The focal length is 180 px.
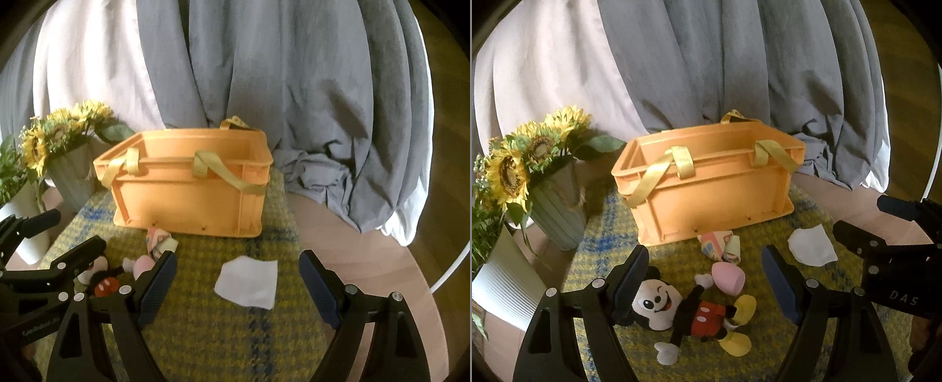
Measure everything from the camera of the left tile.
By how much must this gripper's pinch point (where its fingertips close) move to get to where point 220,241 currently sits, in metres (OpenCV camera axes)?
(-0.030, 0.030, 0.172)

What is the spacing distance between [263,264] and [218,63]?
397mm

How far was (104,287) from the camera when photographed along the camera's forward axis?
0.539ft

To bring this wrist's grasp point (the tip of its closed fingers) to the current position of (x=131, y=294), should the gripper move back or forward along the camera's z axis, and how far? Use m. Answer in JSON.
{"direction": "back", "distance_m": 0.065}

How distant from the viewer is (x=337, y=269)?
10.29 inches

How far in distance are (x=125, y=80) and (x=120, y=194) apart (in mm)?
321

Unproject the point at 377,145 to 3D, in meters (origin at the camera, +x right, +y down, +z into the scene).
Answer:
(0.289, -0.118, 0.280)

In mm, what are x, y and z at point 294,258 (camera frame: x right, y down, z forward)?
(91, 92, 275)

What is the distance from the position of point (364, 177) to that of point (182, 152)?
0.422 metres

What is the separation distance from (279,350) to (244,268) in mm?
127

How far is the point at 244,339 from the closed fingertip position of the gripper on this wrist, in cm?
13.2

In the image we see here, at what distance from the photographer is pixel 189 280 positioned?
9.25 inches

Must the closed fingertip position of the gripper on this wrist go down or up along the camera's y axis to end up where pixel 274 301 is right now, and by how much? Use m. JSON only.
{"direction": "down", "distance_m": 0.096}

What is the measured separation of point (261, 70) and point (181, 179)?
0.866 ft

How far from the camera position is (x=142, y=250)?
26.6cm

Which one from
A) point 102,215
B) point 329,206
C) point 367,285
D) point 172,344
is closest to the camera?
point 172,344

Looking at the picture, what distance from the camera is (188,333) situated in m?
0.170

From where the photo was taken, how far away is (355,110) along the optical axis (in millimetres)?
269

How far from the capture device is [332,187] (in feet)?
1.347

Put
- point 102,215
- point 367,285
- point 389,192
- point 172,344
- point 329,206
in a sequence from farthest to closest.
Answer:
1. point 329,206
2. point 102,215
3. point 389,192
4. point 367,285
5. point 172,344

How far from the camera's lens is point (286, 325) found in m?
0.183

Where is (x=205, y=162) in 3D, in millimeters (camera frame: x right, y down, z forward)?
(-39, -48, 215)

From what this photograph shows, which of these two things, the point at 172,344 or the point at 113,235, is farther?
the point at 113,235

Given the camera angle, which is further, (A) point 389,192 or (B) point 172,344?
(A) point 389,192

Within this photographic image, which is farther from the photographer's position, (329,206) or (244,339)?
(329,206)

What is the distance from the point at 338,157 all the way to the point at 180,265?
0.425 meters

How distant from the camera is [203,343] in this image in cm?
16.1
